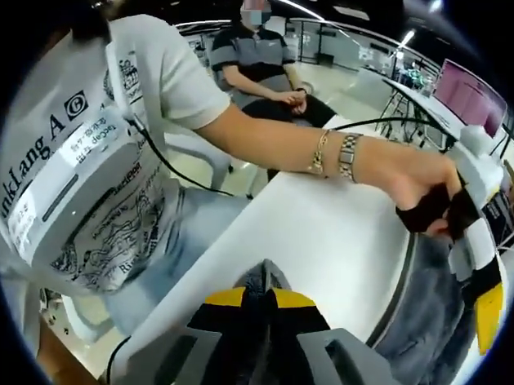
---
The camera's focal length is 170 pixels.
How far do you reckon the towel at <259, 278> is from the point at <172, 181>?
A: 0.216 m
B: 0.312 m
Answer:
B
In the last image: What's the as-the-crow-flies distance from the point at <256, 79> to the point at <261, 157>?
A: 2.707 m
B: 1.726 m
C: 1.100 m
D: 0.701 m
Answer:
D
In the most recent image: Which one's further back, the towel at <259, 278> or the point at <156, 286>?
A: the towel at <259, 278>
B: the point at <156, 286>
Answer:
B
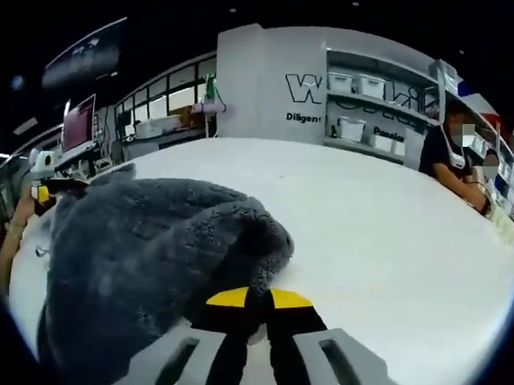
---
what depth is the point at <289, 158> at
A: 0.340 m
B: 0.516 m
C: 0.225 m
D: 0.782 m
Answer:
B
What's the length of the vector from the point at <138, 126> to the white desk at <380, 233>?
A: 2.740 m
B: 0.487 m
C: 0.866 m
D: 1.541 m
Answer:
A
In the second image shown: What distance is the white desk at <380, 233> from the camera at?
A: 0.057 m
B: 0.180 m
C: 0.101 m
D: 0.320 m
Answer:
B
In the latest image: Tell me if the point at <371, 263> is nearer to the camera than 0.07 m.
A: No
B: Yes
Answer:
A
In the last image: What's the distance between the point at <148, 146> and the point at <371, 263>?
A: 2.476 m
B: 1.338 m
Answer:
A
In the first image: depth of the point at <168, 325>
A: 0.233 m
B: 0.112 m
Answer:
B
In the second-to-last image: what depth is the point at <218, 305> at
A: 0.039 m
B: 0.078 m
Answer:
B
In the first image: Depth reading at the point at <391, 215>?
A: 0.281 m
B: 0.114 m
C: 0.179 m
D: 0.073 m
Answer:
C
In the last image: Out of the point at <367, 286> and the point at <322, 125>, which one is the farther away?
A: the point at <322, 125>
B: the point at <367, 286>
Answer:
A
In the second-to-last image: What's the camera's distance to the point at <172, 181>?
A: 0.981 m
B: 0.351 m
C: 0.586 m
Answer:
B
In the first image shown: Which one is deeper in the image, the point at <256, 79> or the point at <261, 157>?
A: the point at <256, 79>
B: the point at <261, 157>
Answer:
A
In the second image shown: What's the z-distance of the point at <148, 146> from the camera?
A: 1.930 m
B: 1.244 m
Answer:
A
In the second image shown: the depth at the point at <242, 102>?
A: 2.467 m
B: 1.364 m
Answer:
A
